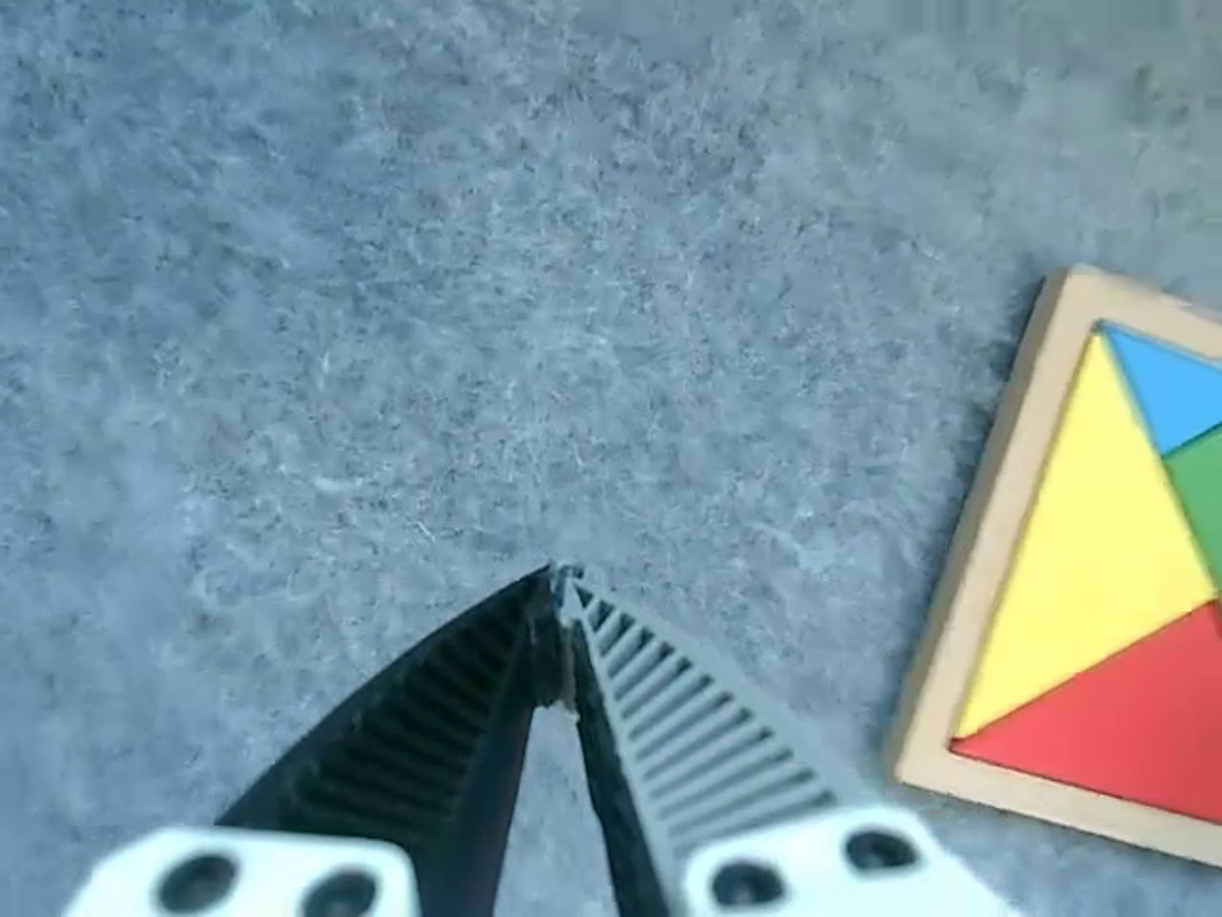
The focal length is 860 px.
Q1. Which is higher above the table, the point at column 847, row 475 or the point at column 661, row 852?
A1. the point at column 661, row 852

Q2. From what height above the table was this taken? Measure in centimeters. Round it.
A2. 19cm

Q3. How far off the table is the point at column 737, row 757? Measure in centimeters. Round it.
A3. 10cm

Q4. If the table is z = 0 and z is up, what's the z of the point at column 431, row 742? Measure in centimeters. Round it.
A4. 9cm

